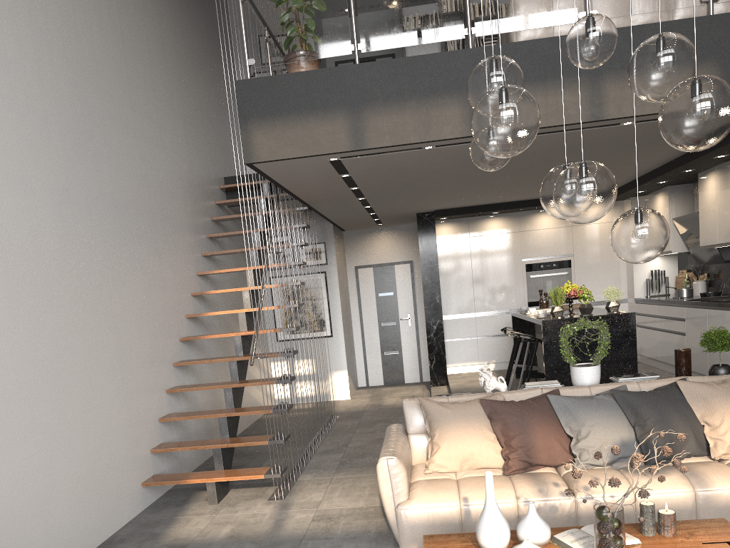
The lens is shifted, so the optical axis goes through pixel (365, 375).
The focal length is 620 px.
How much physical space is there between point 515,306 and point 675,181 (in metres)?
2.69

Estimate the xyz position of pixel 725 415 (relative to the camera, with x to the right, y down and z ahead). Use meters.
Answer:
(2.24, 0.25, 3.87)

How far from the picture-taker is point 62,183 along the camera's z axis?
438cm

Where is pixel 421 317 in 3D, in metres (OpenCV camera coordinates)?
(0.96, -0.97, 10.53)

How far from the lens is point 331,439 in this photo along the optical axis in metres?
7.05

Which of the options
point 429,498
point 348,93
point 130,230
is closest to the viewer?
point 429,498

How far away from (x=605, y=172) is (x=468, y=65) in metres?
2.59

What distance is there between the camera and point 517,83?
2.34 m

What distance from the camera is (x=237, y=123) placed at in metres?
8.90

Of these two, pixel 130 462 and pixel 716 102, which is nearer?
pixel 716 102

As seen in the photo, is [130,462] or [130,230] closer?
[130,462]

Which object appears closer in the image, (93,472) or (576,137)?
(93,472)

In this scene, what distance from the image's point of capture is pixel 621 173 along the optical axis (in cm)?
704

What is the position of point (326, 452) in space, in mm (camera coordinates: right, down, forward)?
(-397, 794, 6495)

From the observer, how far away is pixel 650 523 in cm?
288

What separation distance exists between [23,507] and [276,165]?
9.89 ft

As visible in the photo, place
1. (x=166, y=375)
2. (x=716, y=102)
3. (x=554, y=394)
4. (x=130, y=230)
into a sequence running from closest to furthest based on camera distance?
1. (x=716, y=102)
2. (x=554, y=394)
3. (x=130, y=230)
4. (x=166, y=375)

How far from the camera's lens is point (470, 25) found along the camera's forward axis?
4.50 m

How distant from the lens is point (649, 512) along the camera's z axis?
9.43 ft

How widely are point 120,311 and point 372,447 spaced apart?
2821 mm

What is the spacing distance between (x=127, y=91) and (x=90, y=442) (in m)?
3.16

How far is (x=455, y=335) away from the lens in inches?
372

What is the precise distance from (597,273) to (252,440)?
6.14m
